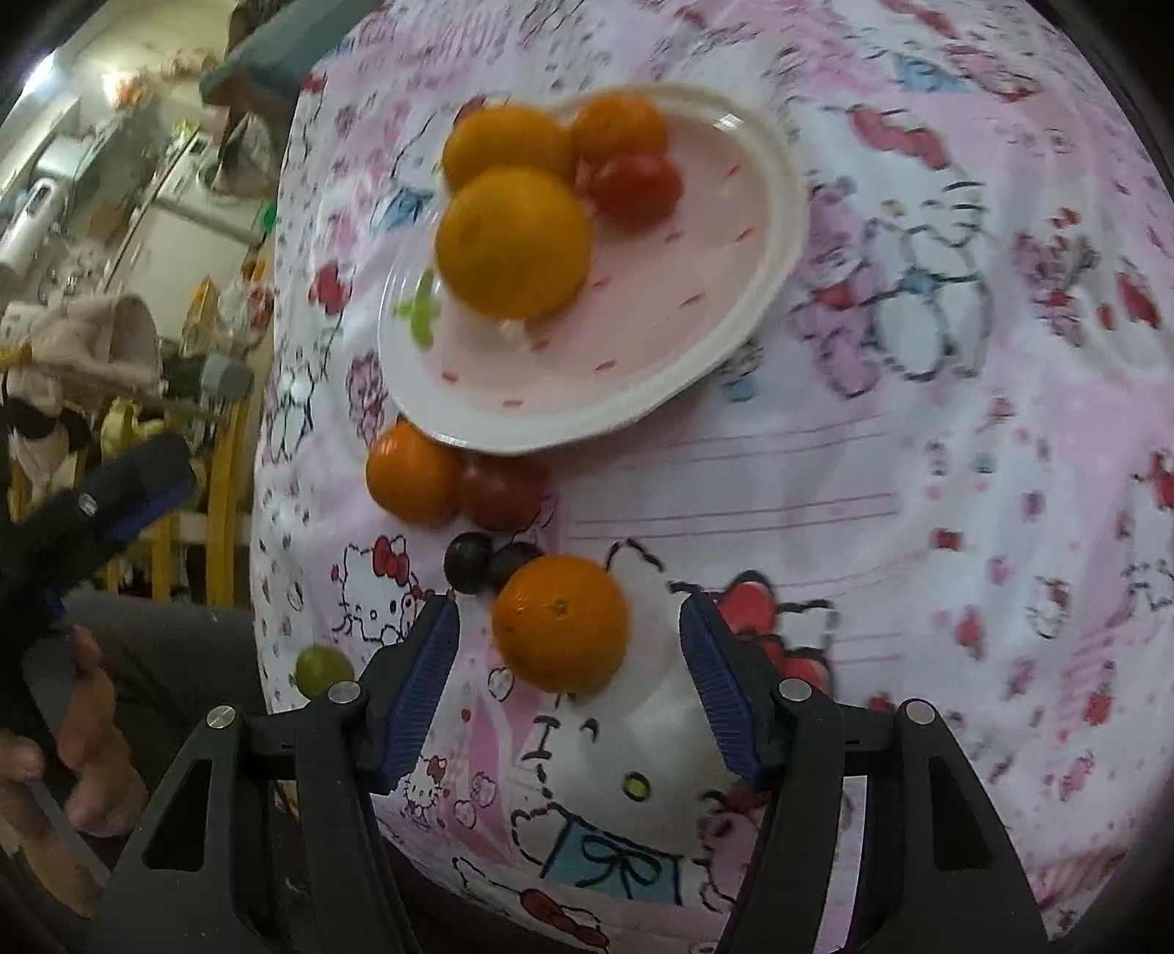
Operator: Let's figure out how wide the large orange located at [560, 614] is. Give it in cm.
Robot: About 4.1cm.
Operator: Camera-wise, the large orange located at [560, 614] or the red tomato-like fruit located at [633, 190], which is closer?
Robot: The large orange.
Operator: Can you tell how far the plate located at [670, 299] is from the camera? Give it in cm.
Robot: About 15.4cm.
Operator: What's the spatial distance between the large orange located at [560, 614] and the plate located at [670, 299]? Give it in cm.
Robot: About 11.6cm.
